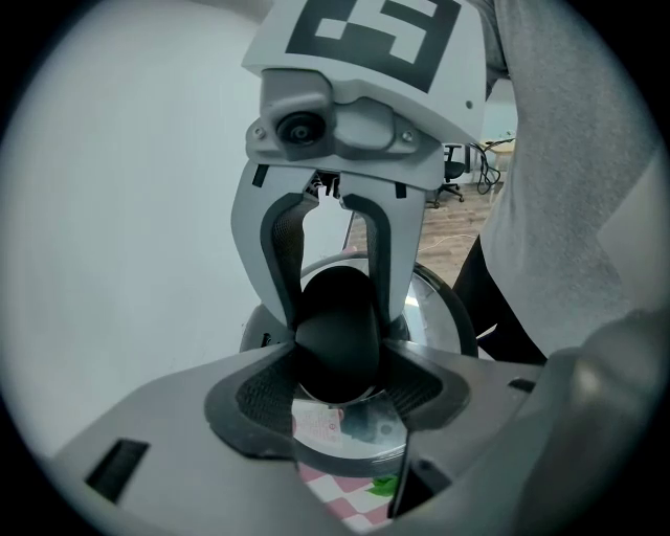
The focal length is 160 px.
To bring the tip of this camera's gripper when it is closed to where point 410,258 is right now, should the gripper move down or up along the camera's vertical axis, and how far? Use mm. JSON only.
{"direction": "up", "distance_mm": 58}

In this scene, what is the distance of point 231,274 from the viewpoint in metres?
0.58

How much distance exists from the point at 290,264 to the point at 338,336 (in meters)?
0.06

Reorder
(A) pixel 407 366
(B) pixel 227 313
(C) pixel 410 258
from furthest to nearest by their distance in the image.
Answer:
(B) pixel 227 313 > (C) pixel 410 258 > (A) pixel 407 366

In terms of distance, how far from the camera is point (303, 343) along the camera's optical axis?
0.303ft

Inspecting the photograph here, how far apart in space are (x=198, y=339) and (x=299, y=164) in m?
0.66

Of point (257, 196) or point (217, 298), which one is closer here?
point (257, 196)

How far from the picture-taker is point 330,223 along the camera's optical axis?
59.15 inches

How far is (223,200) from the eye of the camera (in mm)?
549

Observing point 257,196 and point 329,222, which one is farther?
point 329,222

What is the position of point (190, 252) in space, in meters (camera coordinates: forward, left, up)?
(0.428, 0.504, 0.045)

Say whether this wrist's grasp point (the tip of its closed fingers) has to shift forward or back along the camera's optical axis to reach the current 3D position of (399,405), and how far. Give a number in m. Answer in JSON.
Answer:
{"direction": "back", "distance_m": 0.048}

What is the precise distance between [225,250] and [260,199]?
63.5 cm

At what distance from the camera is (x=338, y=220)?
1.70m

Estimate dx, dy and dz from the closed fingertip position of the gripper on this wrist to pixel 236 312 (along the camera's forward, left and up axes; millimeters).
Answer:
(469, 425, -141)

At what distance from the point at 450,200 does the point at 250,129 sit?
8.329ft

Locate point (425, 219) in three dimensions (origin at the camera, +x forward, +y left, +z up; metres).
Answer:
(1.726, -1.081, 0.567)

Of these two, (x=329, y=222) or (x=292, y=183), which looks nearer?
(x=292, y=183)

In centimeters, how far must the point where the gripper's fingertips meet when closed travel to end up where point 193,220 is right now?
64.9

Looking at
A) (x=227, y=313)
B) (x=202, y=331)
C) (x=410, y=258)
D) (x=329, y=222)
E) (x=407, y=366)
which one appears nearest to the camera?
(x=407, y=366)

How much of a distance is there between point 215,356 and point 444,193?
2.92 meters

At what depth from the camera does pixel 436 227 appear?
1.59 m

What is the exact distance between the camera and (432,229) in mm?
1583

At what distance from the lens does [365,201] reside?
0.250 ft

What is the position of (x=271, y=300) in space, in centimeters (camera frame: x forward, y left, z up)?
(9.8, 4.2, -2.3)

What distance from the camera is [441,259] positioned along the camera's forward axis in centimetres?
131.5

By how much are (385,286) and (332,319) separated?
1.56 inches
